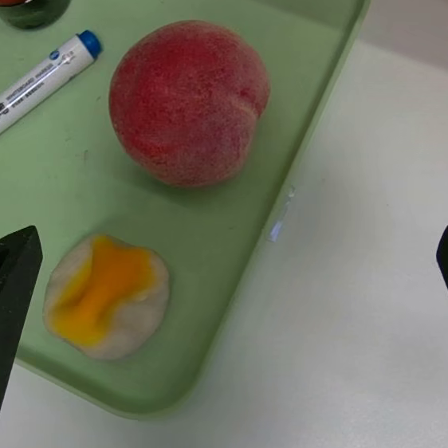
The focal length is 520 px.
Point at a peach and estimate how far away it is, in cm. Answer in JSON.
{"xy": [190, 84], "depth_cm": 20.2}
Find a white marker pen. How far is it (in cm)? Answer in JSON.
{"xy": [73, 56], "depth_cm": 27.5}
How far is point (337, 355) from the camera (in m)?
0.256
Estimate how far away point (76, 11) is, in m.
0.293
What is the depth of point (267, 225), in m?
0.264
